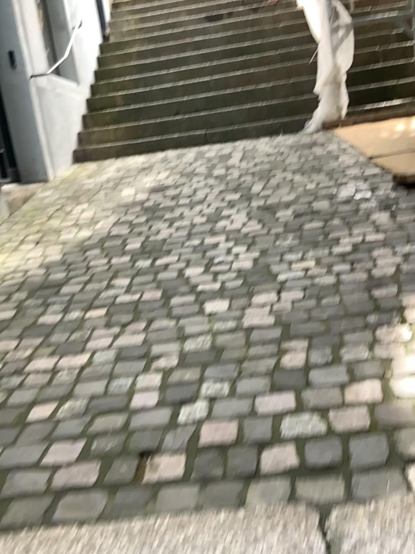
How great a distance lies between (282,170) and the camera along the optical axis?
4.24 metres

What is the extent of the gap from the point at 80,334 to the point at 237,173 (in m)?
2.38

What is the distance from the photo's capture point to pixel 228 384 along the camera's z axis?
5.75 ft

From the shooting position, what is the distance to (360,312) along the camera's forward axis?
2.07m

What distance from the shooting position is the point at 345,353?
1.82 metres

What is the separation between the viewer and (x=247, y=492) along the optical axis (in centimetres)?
131

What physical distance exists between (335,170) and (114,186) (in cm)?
162

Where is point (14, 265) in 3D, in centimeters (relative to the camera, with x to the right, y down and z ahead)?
(-94, -6, 333)

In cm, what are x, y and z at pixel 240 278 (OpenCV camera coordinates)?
(13, 0, 257)

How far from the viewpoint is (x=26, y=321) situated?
2.50 m

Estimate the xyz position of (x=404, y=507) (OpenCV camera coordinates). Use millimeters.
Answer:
(349, 409, 1168)

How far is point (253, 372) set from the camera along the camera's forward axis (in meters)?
1.80

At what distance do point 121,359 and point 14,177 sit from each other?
116 inches

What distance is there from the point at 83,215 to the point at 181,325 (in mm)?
2071

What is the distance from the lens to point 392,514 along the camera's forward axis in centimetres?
115

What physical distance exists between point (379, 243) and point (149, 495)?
5.32 feet

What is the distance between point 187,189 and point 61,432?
2.78 metres

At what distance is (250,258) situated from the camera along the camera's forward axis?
277 centimetres
